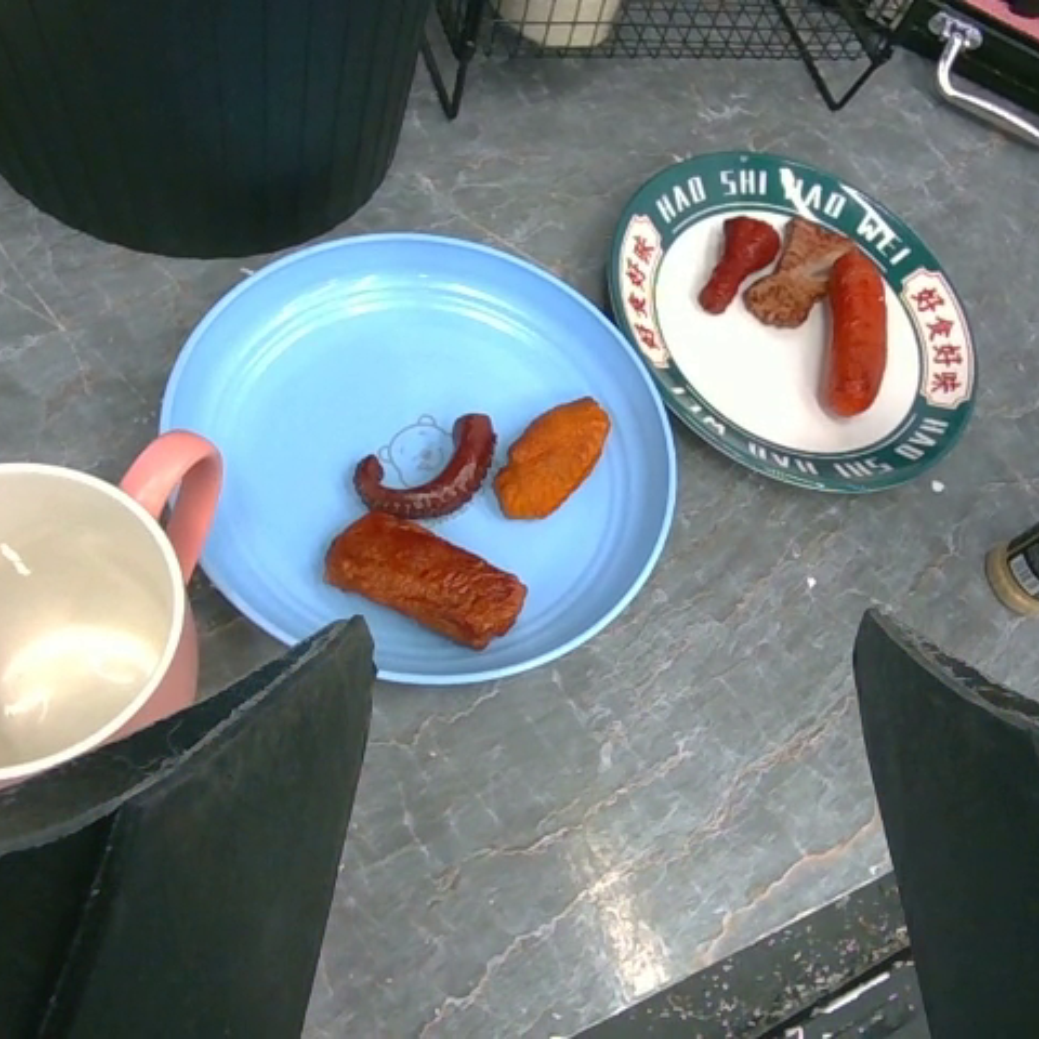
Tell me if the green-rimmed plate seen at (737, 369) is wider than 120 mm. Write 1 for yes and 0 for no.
1
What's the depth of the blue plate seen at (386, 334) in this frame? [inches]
15.8
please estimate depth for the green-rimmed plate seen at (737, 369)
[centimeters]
45.7
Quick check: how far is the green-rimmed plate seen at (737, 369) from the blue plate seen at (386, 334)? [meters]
0.166
